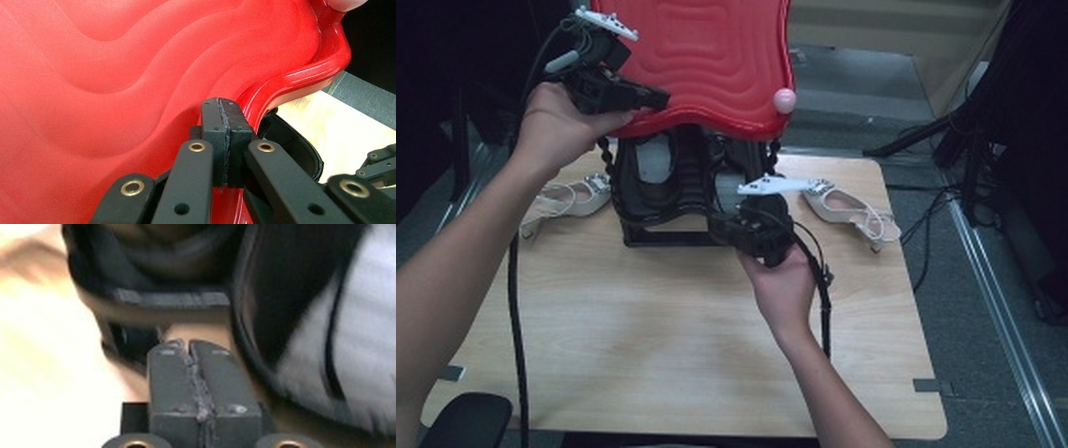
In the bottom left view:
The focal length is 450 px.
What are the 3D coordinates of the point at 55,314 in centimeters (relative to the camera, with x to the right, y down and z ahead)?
(-12.8, -2.0, 39.3)

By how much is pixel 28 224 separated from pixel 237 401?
1.180ft

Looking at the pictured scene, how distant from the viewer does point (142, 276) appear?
251mm

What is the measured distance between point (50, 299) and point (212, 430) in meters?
0.35

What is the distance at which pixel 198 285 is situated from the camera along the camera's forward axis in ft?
0.78

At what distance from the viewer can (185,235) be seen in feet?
0.70

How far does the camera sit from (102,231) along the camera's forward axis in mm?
280

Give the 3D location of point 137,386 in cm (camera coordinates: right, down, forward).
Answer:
(-4.6, 3.8, 33.6)

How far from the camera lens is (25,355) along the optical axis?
1.201 feet

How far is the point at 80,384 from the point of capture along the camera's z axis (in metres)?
0.34

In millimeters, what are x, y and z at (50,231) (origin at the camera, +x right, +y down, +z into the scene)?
(-141, -100, 423)

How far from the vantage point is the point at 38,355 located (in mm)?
365

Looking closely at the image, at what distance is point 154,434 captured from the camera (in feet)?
0.27

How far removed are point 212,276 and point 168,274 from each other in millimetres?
22

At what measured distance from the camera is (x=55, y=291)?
1.350ft

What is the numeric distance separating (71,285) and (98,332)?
0.231 feet

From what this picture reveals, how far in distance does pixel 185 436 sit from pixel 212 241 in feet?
0.49
